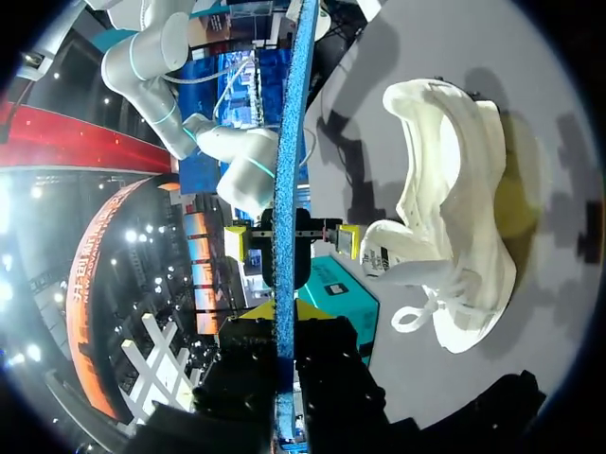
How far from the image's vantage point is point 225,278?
253.62 inches

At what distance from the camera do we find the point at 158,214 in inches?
208.31

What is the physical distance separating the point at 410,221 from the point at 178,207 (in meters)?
7.06

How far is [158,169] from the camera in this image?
16.235ft

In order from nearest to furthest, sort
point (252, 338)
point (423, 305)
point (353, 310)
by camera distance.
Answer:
point (252, 338), point (423, 305), point (353, 310)

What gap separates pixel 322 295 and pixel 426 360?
0.30 metres

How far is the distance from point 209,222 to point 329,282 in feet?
20.83

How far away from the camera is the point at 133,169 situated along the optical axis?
3.70 meters

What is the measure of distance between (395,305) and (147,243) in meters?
6.27

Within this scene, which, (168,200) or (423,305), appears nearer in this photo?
(423,305)

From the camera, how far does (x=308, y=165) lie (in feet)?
3.03

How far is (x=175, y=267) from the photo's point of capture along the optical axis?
6.00 m

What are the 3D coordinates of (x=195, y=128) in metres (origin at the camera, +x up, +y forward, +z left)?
(0.284, 0.477, 0.291)

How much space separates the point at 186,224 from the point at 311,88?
558.6cm

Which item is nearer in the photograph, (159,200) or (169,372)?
(169,372)

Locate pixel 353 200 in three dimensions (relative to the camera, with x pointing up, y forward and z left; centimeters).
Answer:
(6.9, 50.8, -15.0)

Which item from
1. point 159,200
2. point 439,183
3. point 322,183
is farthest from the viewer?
point 159,200

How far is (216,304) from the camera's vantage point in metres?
6.40

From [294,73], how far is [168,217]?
719.8 centimetres

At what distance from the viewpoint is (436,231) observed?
6.90 inches

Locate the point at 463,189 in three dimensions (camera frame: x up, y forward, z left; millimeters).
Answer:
(25, 100, -114)

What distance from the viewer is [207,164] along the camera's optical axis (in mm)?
2060

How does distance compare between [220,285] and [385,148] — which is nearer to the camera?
[385,148]
